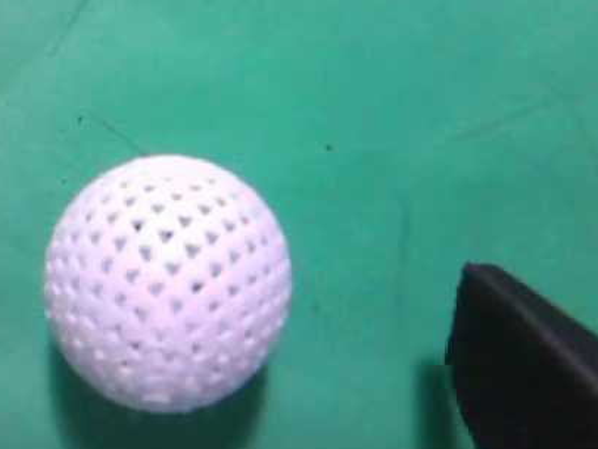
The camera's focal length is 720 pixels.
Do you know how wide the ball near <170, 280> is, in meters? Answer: 0.038 meters
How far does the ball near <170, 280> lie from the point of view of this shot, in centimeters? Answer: 10.0 centimeters
